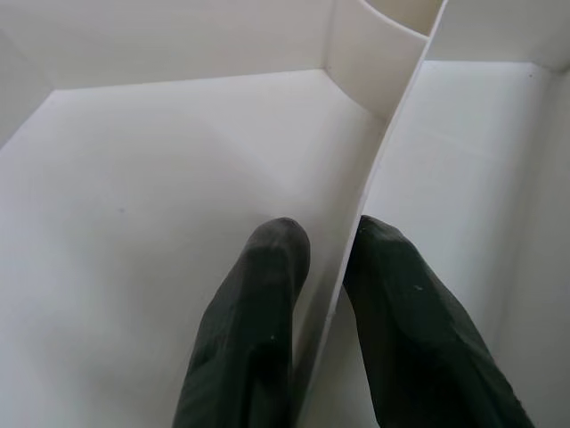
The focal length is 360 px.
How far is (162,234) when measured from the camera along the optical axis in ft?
0.412

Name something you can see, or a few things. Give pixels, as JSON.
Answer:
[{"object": "rib", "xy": [354, 220]}]

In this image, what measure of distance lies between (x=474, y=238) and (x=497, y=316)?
0.088ft

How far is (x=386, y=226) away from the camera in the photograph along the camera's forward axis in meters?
0.083

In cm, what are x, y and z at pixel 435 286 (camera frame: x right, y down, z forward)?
(2.7, 1.4, 6.4)

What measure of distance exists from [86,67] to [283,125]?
95mm

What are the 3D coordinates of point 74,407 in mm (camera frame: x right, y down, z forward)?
(-60, 55, 98)

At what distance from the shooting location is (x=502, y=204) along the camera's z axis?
0.423 feet

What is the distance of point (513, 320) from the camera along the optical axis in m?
0.106

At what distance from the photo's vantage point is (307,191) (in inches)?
5.22

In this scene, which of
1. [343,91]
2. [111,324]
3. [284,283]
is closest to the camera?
[284,283]

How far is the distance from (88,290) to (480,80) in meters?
0.178

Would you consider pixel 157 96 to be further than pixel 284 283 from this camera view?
Yes

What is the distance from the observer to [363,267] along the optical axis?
7.5cm

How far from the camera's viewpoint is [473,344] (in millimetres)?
59

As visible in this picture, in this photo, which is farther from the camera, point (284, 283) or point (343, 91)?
point (343, 91)

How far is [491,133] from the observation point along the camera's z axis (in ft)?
0.483

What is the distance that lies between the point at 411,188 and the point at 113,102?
13.6cm
